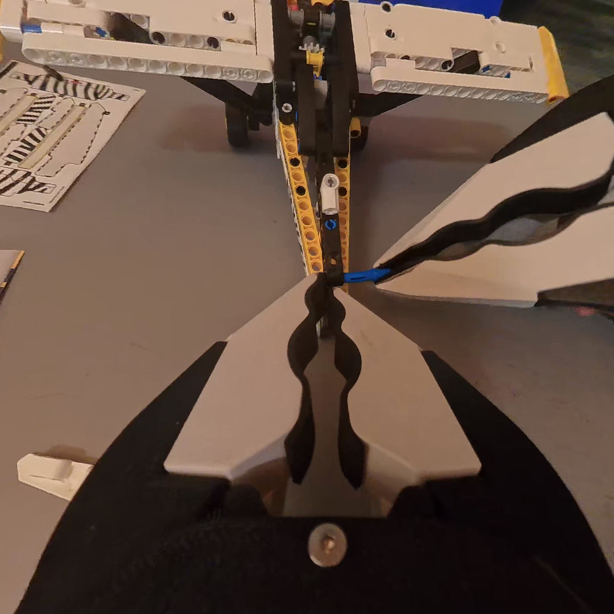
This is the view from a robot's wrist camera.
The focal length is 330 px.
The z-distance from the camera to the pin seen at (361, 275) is 15.0 centimetres.
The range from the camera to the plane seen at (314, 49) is 17.2 centimetres.
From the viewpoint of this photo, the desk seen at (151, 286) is 19.8 centimetres away.
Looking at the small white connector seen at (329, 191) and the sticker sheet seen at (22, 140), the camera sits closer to the small white connector.
